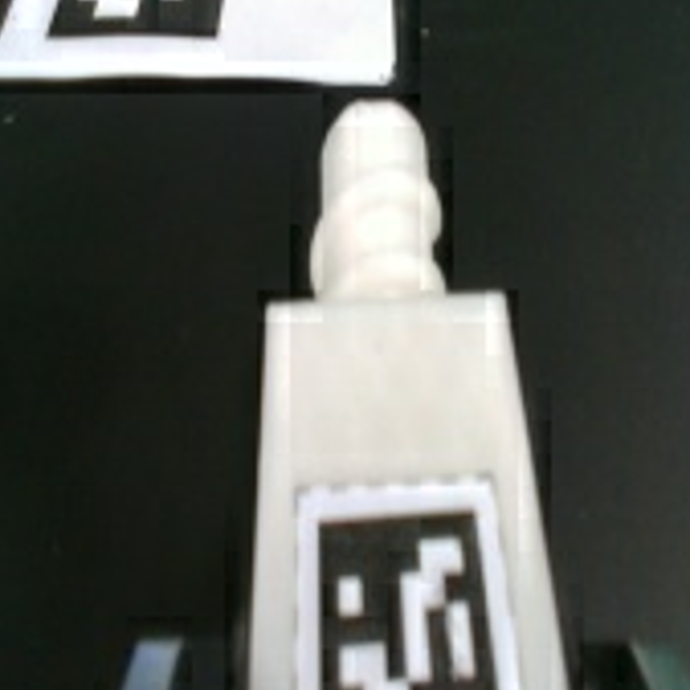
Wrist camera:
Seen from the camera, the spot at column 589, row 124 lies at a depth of 0.166 m.
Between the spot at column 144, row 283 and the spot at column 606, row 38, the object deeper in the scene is the spot at column 606, row 38.
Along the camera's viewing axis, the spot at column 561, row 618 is 0.110 m out.
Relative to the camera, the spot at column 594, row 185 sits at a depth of 0.156 m.
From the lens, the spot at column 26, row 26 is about 0.184 m away.
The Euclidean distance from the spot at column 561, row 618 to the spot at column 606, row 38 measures 0.111 m.
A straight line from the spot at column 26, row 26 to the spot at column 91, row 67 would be 0.024 m long.
